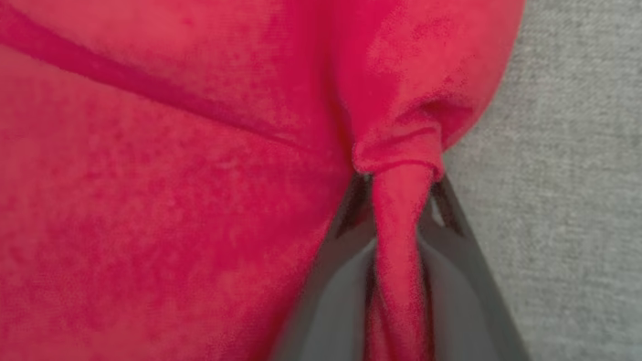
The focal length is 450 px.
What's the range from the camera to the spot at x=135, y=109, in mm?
103 mm
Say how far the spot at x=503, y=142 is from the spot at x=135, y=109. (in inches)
3.2 in
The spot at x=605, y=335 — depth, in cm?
8.8 cm
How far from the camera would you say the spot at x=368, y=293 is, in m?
0.074 m
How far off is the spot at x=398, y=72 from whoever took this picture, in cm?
8.2 cm
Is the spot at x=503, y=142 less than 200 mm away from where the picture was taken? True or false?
True
